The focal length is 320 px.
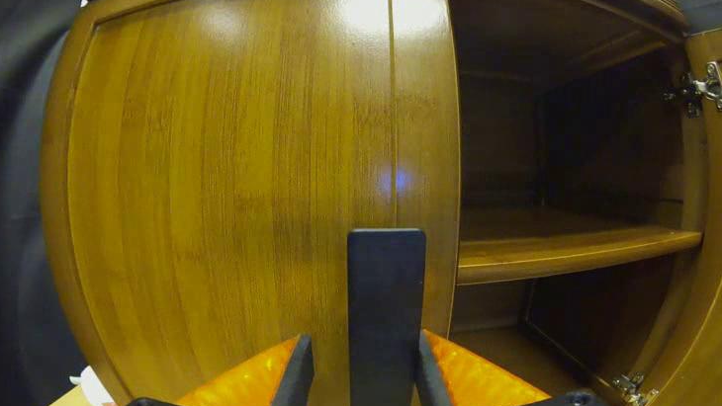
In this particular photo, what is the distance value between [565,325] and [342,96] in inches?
21.04

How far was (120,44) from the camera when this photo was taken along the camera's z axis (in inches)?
5.37

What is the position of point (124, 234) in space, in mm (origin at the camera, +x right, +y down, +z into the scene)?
(-143, 23, 151)

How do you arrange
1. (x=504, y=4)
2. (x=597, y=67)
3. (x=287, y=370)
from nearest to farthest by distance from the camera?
(x=287, y=370), (x=504, y=4), (x=597, y=67)

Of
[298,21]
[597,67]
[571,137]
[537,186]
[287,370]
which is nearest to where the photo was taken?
[287,370]

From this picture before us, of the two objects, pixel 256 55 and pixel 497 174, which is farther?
pixel 497 174

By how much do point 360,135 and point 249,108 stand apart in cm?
5.9

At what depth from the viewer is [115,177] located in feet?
0.483

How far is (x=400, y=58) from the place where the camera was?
0.470ft

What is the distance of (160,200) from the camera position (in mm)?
150

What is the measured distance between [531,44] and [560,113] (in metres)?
0.211

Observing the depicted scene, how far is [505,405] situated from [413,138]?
0.133 meters

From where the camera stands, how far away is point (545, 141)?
0.490m

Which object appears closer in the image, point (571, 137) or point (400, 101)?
point (400, 101)

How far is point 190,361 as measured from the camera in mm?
161

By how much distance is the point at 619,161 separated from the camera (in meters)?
0.307

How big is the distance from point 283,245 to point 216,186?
0.162ft

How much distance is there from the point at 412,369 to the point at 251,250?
0.103m

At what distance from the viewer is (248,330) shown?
0.159 meters

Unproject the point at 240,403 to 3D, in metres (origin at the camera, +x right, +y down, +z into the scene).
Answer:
(-0.038, 0.074, 0.077)

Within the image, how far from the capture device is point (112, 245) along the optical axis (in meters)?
0.152

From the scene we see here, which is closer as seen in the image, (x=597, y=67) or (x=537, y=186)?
(x=597, y=67)

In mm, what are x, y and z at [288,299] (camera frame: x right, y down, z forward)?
(-38, 59, 158)
